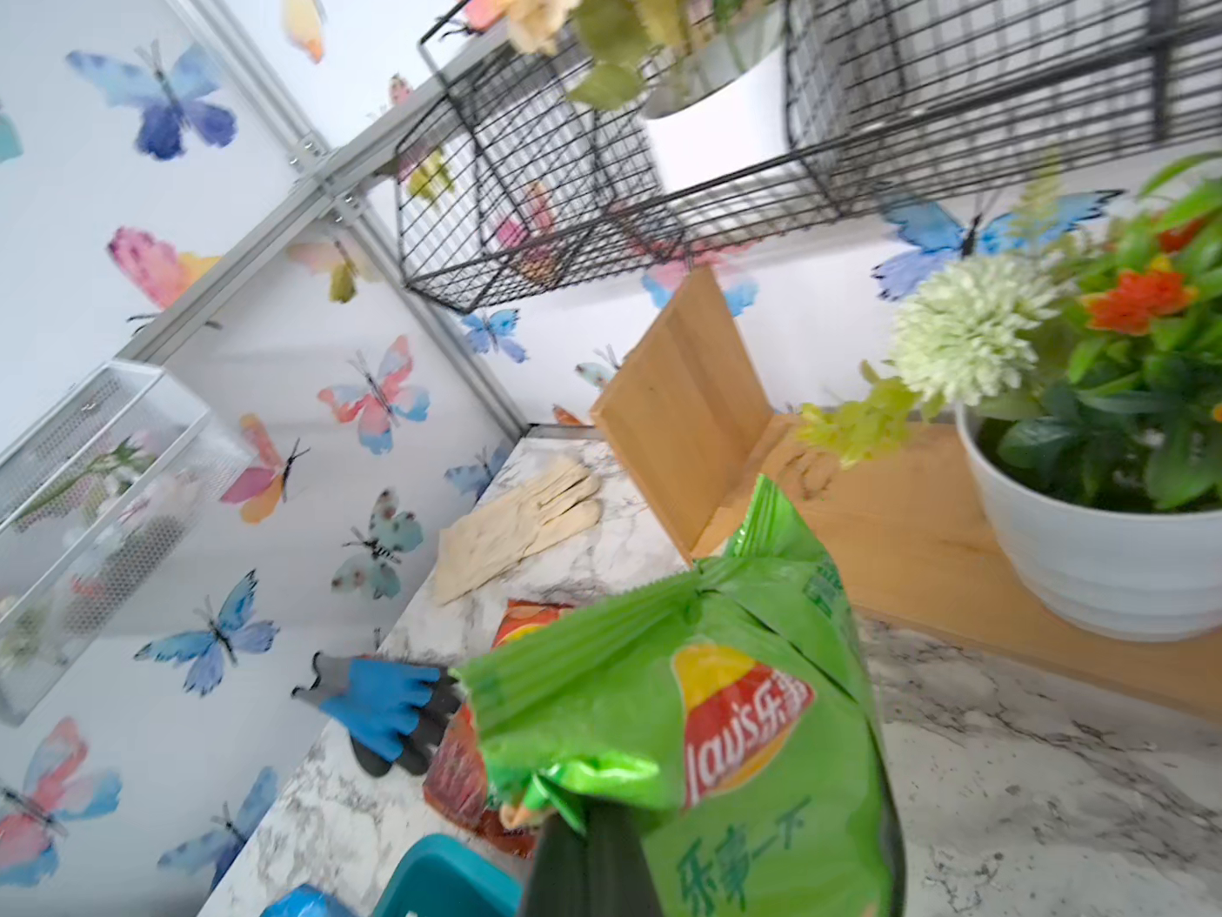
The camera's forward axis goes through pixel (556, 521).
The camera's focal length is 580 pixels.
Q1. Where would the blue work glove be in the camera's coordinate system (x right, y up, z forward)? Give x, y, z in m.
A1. -0.221, -0.182, 0.651

